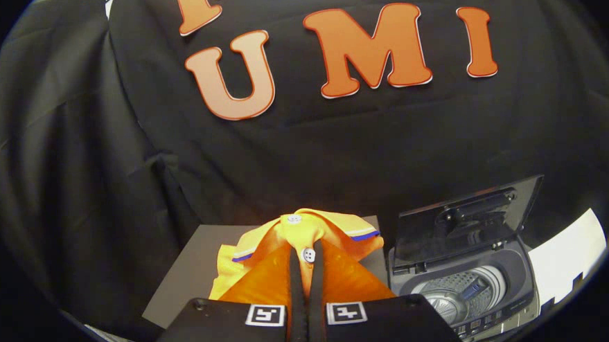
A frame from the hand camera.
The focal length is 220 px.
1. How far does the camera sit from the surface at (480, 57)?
50.1 cm
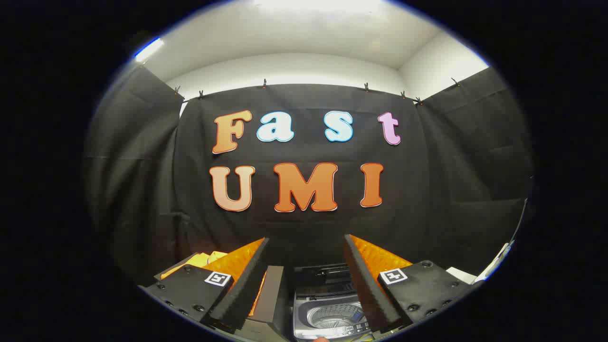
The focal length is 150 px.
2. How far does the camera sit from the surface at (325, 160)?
91.5 cm
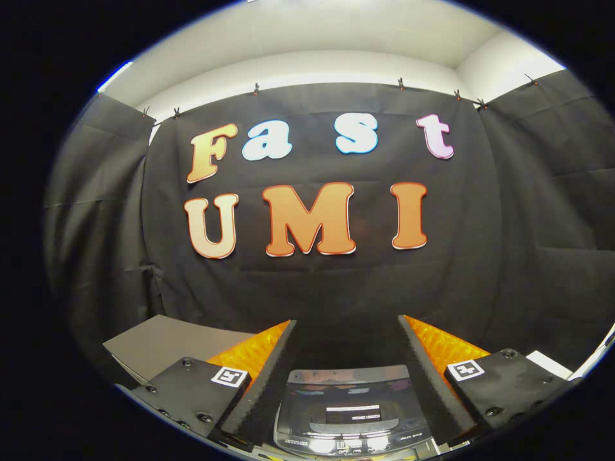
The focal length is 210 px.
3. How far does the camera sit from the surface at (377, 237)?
81.4 cm
